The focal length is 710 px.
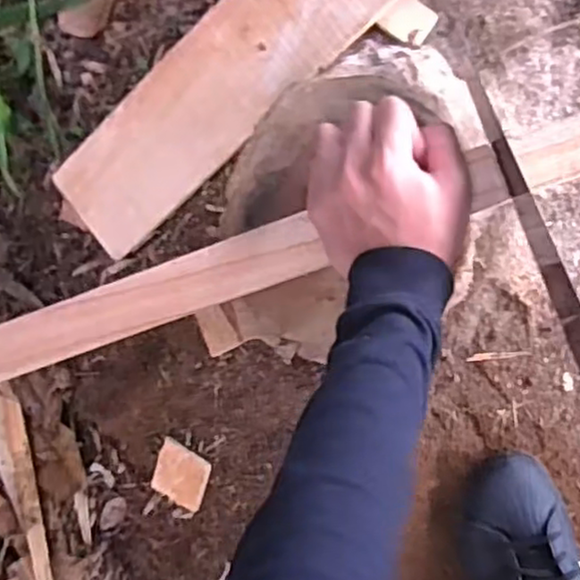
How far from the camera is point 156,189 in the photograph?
2.329ft

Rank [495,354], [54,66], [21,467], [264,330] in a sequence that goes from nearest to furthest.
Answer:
[264,330]
[495,354]
[54,66]
[21,467]

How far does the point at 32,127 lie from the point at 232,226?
1.274 ft

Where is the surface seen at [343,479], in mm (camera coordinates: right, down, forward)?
(25, 84, 305)

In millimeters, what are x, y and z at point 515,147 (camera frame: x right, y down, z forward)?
(149, -92, 454)

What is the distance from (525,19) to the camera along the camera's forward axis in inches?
24.67

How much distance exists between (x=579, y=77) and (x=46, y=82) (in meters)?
0.513

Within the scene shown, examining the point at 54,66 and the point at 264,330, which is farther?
the point at 54,66

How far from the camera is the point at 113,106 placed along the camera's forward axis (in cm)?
73.6

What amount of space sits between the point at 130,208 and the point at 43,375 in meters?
0.230

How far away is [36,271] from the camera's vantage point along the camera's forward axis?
83.6 cm

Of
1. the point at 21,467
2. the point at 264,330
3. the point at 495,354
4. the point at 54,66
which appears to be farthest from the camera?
the point at 21,467

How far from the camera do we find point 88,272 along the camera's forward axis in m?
0.776

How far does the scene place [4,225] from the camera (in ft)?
2.878

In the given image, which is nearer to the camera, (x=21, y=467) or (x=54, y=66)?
(x=54, y=66)

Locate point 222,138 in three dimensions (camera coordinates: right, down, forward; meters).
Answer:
(-0.055, -0.135, 0.687)

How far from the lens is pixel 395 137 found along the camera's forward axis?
42.4cm

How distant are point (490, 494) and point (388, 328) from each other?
0.926 ft

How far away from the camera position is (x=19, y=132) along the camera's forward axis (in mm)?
814

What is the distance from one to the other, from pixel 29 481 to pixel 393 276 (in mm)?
595

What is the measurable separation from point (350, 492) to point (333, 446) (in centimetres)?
3.1

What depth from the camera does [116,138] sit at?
0.726m
